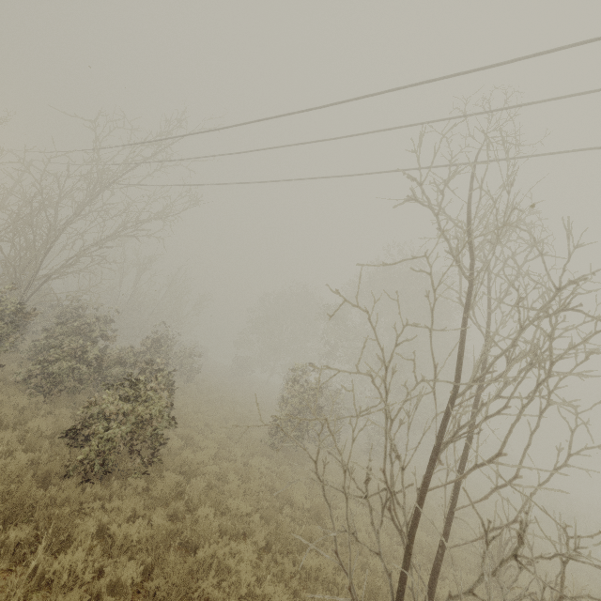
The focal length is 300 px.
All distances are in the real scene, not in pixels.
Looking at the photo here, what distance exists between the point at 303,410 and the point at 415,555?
20.0 feet

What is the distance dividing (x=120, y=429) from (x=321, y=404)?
528 inches

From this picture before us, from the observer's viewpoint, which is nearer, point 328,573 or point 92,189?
point 328,573

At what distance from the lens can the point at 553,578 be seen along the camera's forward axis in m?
10.0

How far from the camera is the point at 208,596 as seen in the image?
204 inches

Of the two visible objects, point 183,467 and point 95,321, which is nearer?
point 183,467

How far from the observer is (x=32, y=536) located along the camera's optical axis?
470 cm

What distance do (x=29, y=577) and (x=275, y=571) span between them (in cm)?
400

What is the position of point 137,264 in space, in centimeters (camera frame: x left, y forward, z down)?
(1416, 2612, -314)

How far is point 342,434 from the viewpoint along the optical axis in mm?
23469

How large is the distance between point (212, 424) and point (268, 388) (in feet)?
81.9

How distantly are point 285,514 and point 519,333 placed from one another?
24.3 ft

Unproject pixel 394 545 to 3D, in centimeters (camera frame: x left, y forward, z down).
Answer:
(-281, 895, 728)

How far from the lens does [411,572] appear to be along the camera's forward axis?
14.8 ft

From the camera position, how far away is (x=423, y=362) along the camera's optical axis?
2886cm

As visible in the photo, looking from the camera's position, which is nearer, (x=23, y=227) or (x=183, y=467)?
(x=183, y=467)

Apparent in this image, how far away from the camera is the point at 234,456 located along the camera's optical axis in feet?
37.5

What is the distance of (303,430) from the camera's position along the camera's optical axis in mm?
12867

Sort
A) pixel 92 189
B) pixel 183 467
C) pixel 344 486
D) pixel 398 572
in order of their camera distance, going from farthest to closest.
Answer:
pixel 92 189, pixel 183 467, pixel 398 572, pixel 344 486

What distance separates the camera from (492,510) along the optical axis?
52.9ft

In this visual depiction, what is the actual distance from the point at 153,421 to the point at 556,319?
882 centimetres

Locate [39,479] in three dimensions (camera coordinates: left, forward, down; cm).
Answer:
(529, 611, 363)

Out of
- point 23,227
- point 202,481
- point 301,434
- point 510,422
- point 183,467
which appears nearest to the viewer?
point 202,481
